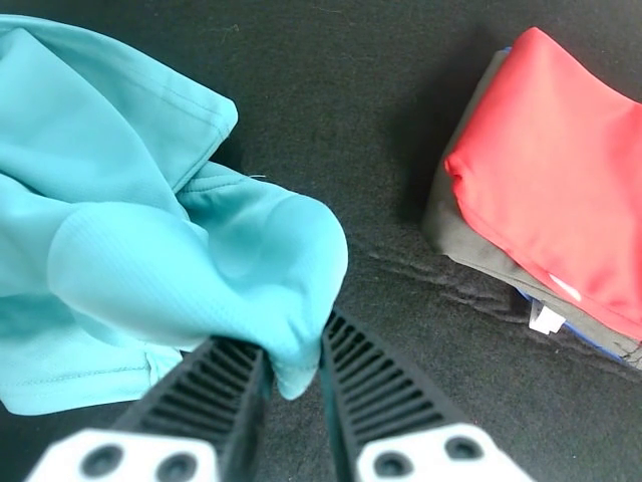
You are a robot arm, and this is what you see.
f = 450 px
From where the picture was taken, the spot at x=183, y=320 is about 4.4 in away.
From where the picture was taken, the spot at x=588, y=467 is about 11.4 in away.
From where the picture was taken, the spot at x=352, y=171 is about 11.5 in away.
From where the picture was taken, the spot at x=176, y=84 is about 8.5 in away.
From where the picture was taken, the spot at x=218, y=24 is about 11.5 in away.
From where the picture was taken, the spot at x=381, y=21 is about 12.4 in away.
